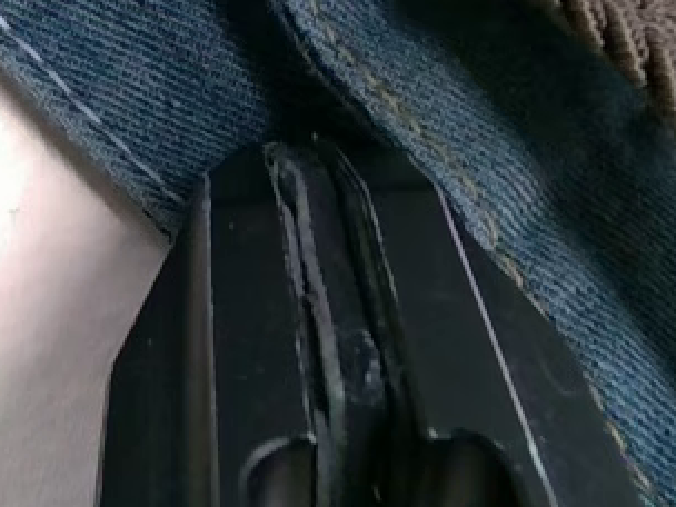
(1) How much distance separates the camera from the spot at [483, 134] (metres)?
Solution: 0.098
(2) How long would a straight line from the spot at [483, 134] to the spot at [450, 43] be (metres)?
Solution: 0.011
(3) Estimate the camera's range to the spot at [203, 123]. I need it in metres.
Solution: 0.090
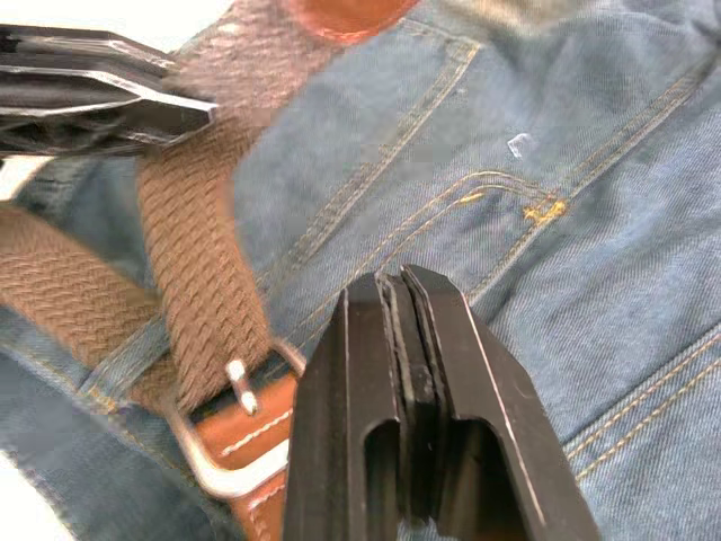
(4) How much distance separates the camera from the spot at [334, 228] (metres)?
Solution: 0.182
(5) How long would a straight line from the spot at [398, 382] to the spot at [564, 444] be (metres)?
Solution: 0.097
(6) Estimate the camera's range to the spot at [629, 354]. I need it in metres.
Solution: 0.144
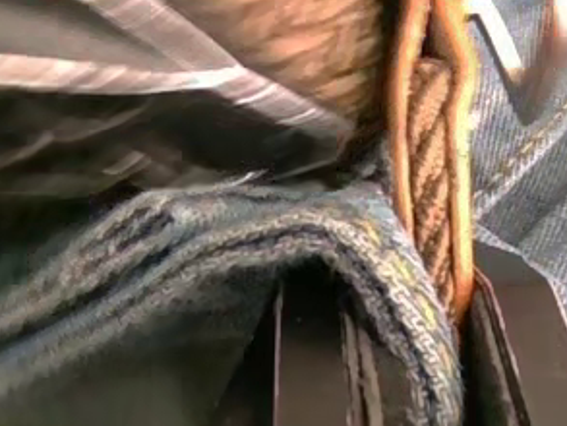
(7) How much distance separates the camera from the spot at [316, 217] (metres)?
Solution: 0.071
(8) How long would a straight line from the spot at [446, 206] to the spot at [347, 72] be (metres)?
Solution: 0.016
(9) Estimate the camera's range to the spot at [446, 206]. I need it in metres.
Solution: 0.074
